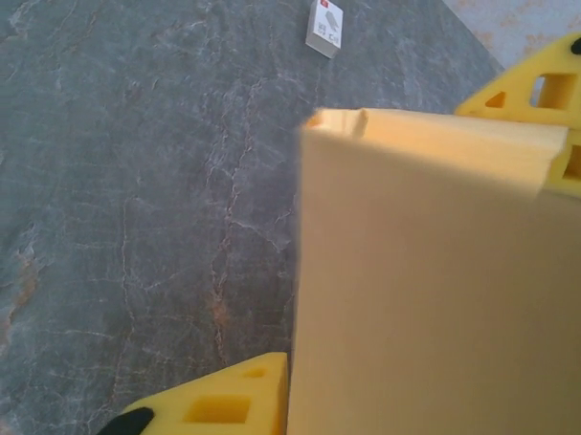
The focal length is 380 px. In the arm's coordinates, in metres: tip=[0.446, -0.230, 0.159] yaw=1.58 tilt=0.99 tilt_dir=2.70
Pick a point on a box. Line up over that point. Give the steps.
Box: pixel (324, 35)
Where the gripper would land: (167, 380)
Error right in the image ≈ 0.097 m
Error up in the image ≈ 0.298 m
Image right, in the arm's axes = (cos(yaw), sin(yaw)) = (cos(1.58), sin(1.58)) = (-0.009, 1.000)
Image up, in the arm's axes = (-sin(yaw), cos(yaw)) = (-1.000, -0.009)
Move = error right × image right + error up × image up = 0.097 × (-0.009, 1.000) + 0.298 × (-1.000, -0.009) = (-0.299, 0.094) m
Target = tip + move = (0.446, -0.230) + (-0.299, 0.094) = (0.147, -0.136) m
Distance to move = √((-0.299)² + 0.094²) = 0.313 m
Lined up before the move (within 0.02 m)? 0.313 ≥ 0.02, so no
